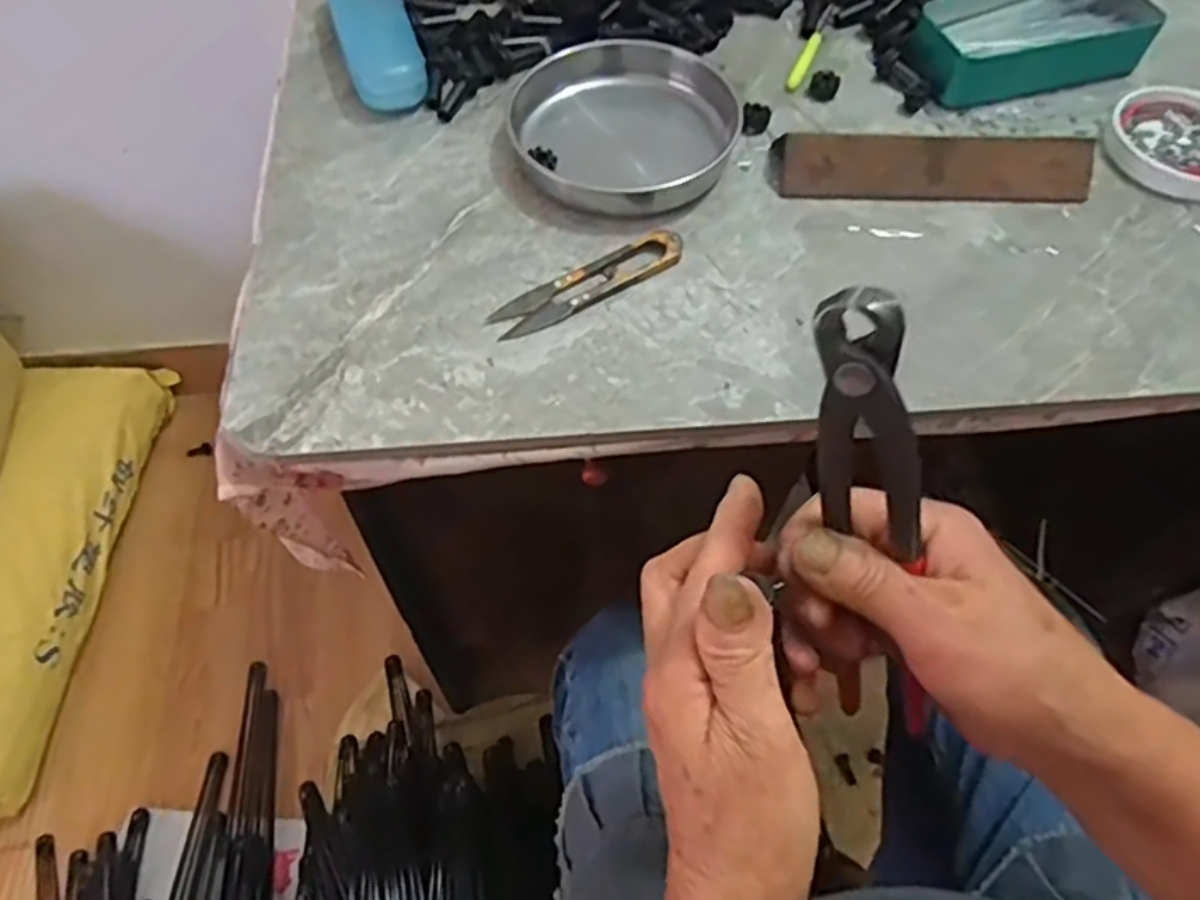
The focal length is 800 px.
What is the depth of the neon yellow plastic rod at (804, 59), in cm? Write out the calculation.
Edge pixels: (821, 32), (787, 93)
True size ≈ 4.7 cm
Apparent size = sqrt((821 - 787)^2 + (93 - 32)^2) = 70 px
Distance = focal length * true size / apparent size = 800 * 4.7 / 70 = 53.7 cm
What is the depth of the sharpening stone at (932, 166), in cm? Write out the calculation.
Edge pixels: (770, 164), (1093, 172)
True size ≈ 19.2 cm
Apparent size = sqrt((1093 - 770)^2 + (172 - 164)^2) = 323 px
Distance = focal length * true size / apparent size = 800 * 19.2 / 323 = 47.6 cm
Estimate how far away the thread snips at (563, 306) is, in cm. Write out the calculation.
Edge pixels: (486, 323), (674, 231)
True size ≈ 11.5 cm
Apparent size = sqrt((674 - 486)^2 + (323 - 231)^2) = 209 px
Distance = focal length * true size / apparent size = 800 * 11.5 / 209 = 44.0 cm
